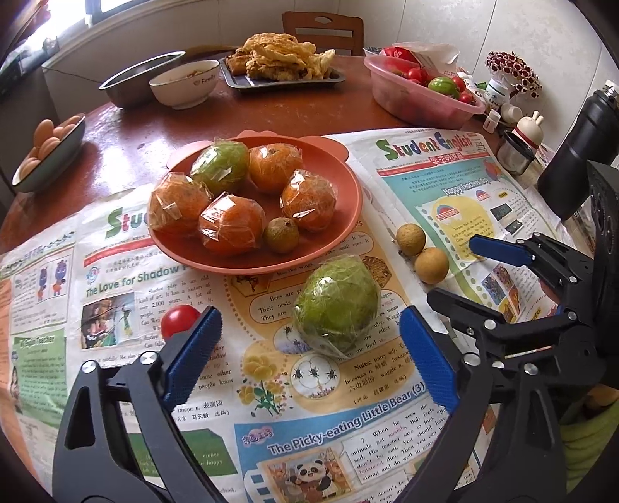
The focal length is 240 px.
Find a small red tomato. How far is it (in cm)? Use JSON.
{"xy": [179, 320], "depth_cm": 10.9}
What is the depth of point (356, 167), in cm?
21.7
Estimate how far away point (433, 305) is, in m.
0.138
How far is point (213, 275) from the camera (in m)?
0.148
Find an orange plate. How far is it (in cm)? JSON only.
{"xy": [341, 186], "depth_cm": 17.8}
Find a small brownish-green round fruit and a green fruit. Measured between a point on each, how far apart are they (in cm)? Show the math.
Small brownish-green round fruit: pixel (281, 235), depth ≈ 14.6 cm
Green fruit: pixel (336, 306), depth ≈ 10.7 cm
Difference across the image ≈ 4.5 cm
Depth difference = 14.6 - 10.7 = 3.9 cm
Straight-line distance = √(difference across the image² + depth difference²) = √(4.5² + 3.9²) = 6.0 cm
